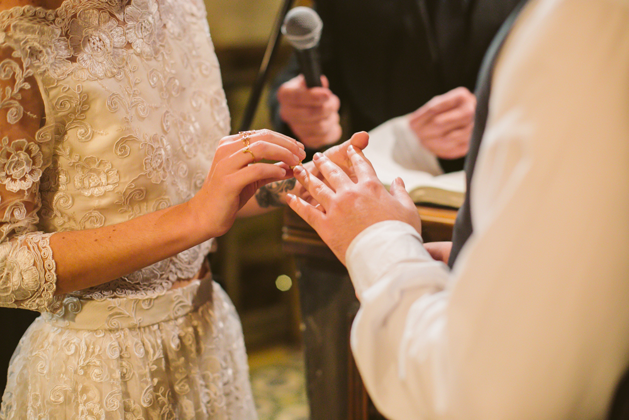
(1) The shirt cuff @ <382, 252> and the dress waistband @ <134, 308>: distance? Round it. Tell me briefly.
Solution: Close to 36 centimetres.
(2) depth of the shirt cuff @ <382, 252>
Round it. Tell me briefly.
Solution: 60 centimetres from the camera.
